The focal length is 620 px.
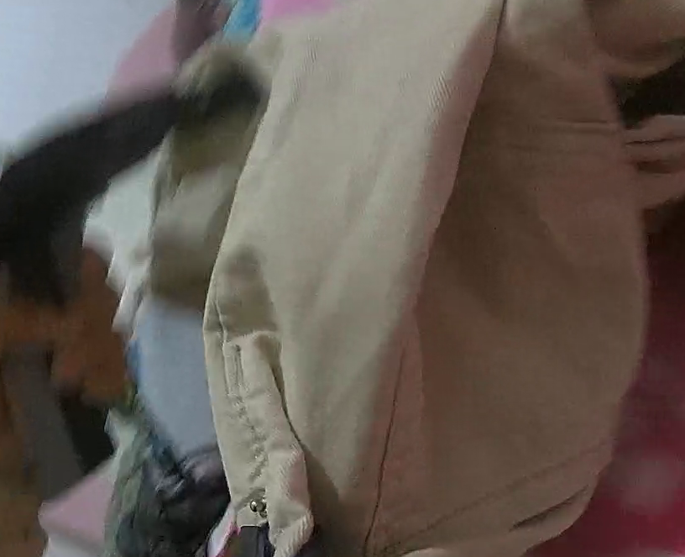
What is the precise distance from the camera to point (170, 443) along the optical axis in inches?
28.44

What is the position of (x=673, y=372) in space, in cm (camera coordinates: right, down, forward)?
(12.1, 2.9, 20.5)

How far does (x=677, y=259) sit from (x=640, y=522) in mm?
110

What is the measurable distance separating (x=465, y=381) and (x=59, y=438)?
0.691 ft

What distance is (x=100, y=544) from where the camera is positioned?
41.29 inches

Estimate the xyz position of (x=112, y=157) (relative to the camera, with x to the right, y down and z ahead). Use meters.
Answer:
(-0.098, -0.055, 0.257)

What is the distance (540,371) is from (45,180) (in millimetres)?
210

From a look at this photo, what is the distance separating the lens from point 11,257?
0.256 metres

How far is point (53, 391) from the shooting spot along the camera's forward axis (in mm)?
274

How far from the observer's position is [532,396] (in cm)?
16.5

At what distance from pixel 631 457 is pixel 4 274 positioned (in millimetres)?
272

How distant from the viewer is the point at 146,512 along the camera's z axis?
79.9 centimetres

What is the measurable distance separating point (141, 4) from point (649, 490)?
1.698m

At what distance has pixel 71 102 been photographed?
1.378m

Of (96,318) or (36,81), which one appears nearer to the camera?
(96,318)

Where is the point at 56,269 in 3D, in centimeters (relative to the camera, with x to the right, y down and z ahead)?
(-12.9, -0.8, 26.7)

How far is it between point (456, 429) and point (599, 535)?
0.083m

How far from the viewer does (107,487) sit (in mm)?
1055

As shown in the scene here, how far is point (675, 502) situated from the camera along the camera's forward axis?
17.0 centimetres
